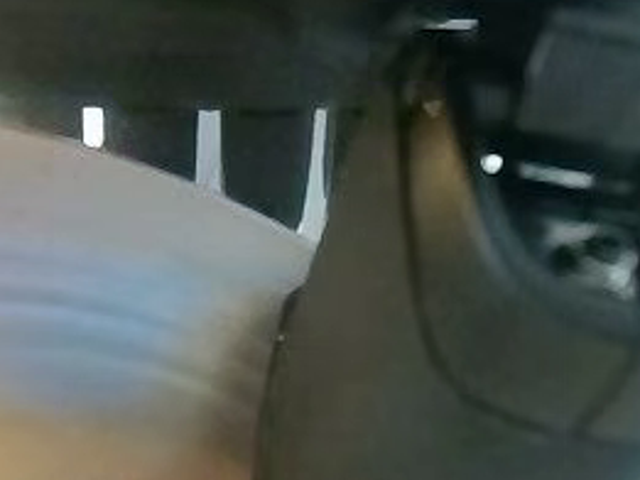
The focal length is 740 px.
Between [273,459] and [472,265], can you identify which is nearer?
[472,265]

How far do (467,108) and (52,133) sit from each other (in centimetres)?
5.2

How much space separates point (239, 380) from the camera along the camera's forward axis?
0.09 m

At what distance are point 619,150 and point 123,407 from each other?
66 millimetres

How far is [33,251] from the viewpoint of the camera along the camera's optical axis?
0.08 m

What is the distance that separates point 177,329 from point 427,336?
0.145 feet

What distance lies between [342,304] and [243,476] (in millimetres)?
44

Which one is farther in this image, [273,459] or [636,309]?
[273,459]

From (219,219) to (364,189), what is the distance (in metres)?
0.03

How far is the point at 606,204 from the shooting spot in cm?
5.5

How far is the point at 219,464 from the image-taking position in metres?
0.10

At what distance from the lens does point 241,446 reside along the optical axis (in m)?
0.10

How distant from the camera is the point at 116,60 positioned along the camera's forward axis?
0.213 ft

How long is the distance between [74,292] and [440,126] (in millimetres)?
53

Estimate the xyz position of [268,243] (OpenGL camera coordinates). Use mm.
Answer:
(-6, -1, -85)

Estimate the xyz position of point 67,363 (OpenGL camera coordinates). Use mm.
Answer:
(-32, -16, -90)

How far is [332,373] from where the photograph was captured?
2.47 inches

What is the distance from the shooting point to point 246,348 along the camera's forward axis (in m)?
0.09

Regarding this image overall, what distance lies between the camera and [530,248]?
2.05 inches

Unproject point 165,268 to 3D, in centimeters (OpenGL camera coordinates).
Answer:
(-1.8, -0.4, -8.6)
